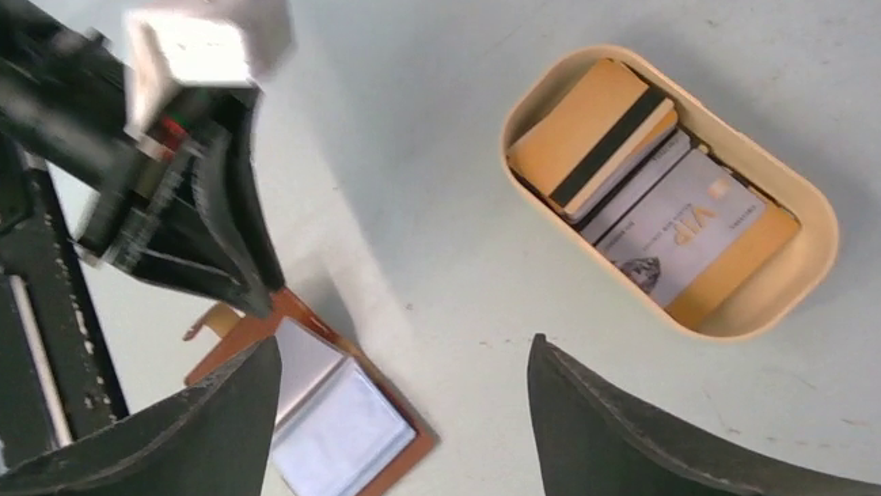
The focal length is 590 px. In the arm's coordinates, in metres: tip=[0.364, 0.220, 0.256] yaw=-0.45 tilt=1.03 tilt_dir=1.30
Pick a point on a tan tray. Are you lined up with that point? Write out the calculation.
Tan tray: pixel (793, 272)
Spot straight below the gripper: (510, 351)
Gap right in the image: about 0.163 m
Gap up in the image: about 0.044 m
Image right, in the arm's axes = (cos(yaw), sin(yaw)) = (cos(-0.45), sin(-0.45)) = (0.900, -0.435)
Image up, in the arm's axes = (-sin(yaw), cos(yaw)) = (0.435, 0.900)
Move = gap right * image right + gap up * image up = 0.163 * (0.900, -0.435) + 0.044 * (0.435, 0.900) = (0.166, -0.031) m
New position = tip + move = (0.364, 0.220) + (0.166, -0.031) = (0.530, 0.189) m
Length of the move = sqrt(0.166^2 + (-0.031)^2) = 0.169 m
Lined up (within 0.02 m)? 0.169 >= 0.02, so no
